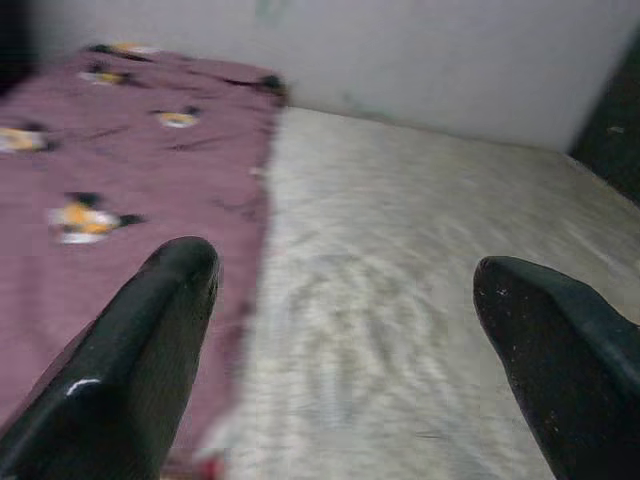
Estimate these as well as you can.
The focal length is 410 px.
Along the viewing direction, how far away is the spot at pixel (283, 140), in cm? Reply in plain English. From the lens, the spot at pixel (283, 140) is about 107.1 cm away.
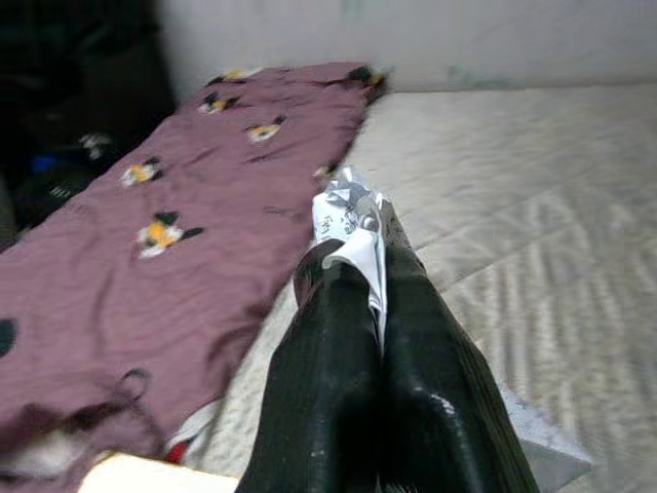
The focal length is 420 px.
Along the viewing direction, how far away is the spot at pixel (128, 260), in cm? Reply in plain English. From the lens, the spot at pixel (128, 260) is about 72.6 cm away.
